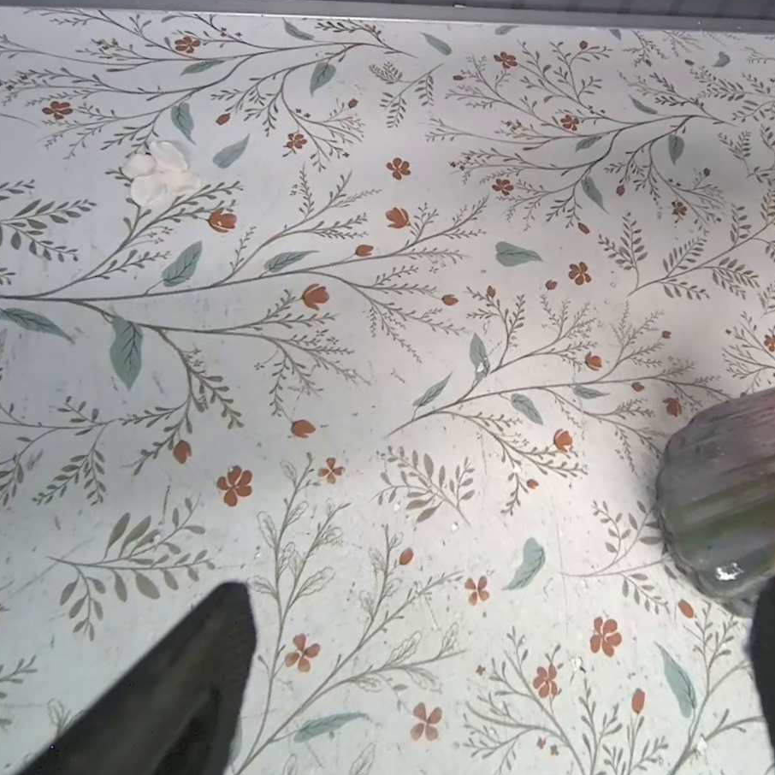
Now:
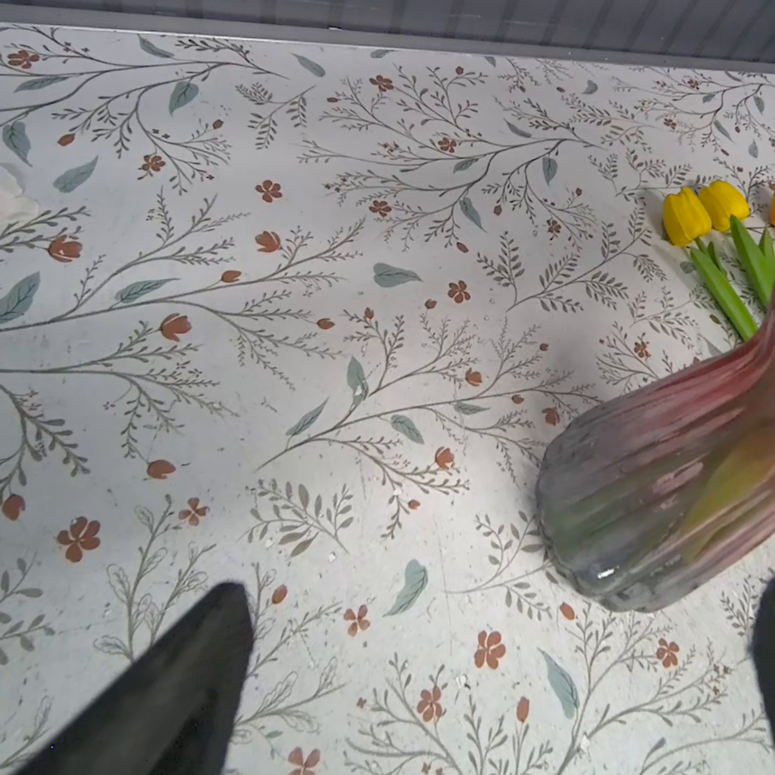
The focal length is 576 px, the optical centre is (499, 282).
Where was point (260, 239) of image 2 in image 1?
[390, 215]
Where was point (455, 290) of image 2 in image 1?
[576, 271]
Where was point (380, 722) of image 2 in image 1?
[497, 691]
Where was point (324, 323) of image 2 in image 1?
[449, 299]
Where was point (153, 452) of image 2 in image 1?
[296, 412]
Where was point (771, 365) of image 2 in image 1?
out of view
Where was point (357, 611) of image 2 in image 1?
[478, 581]
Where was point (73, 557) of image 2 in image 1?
[229, 501]
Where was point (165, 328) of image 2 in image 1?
[306, 297]
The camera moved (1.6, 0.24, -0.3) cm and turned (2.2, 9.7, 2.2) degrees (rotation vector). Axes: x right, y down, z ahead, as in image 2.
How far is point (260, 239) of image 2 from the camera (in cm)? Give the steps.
In image 1: (390, 215)
Lens distortion: small
Without the rotation = (390, 215) rotated by (-2.2, -9.7, -2.2) degrees = (283, 241)
Parallax in x = 283 - 260 = 23 px
Pixels from centre = 283 - 499 = -216 px
Depth = (focal length × move right - pixels from centre × move ahead) / parallax = (576 × 1.6 - (-216) × (-0.3)) / 23 = (921.6 - 64.8) / 23 = 856.8 / 23 = 37.3 cm
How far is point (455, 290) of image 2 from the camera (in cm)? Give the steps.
In image 1: (576, 271)
Lens distortion: small
Without the rotation = (576, 271) rotated by (-2.2, -9.7, -2.2) degrees = (478, 292)
Parallax in x = 478 - 455 = 23 px
Pixels from centre = 478 - 499 = -21 px
Depth = (focal length × move right - pixels from centre × move ahead) / parallax = (576 × 1.6 - (-21) × (-0.3)) / 23 = (921.6 - 6.3) / 23 = 915.3 / 23 = 39.8 cm
